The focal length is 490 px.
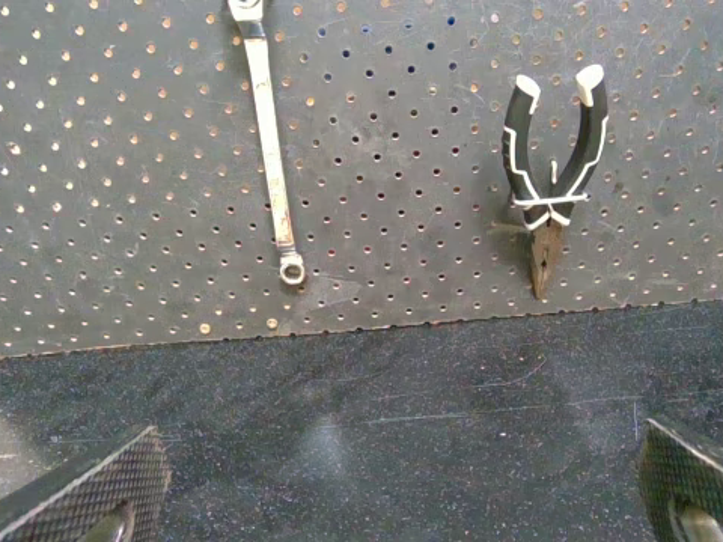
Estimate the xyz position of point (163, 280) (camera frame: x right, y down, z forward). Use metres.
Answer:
(-0.145, 0.007, 0.368)

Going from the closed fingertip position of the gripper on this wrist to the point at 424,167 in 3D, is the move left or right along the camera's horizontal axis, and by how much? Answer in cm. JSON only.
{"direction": "right", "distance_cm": 3.6}

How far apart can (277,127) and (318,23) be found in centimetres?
6.7

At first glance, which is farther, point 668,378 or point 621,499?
point 668,378

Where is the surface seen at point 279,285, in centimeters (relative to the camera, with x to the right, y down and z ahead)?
(-6.0, 1.1, 36.7)

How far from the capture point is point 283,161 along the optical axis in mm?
328

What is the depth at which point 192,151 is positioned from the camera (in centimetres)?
32.7

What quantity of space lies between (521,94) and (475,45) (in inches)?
2.37

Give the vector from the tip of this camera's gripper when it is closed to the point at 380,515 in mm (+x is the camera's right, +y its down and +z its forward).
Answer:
(4, 87, 148)

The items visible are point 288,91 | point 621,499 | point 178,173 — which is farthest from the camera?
point 178,173

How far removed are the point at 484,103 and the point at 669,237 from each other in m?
0.169

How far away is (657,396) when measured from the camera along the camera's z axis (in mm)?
286

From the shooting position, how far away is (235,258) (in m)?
0.358

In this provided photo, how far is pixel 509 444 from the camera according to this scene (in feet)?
0.889

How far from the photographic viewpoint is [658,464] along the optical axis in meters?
0.082

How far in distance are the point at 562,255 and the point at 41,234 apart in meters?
0.374

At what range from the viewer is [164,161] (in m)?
0.331

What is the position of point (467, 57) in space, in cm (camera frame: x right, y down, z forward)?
(6.6, -13.1, 29.6)

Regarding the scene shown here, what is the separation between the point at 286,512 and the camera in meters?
0.252

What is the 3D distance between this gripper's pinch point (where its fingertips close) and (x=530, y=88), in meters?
0.223

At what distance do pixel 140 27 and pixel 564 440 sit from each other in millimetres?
345

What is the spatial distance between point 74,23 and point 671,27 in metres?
0.357

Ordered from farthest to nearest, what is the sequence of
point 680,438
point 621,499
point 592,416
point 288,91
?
point 288,91 → point 592,416 → point 621,499 → point 680,438

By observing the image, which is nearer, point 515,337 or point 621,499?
point 621,499

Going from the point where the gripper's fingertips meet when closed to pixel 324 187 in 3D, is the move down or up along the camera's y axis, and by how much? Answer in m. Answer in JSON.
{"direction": "up", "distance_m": 0.093}

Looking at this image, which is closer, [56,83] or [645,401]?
[645,401]

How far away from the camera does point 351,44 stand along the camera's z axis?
296 mm
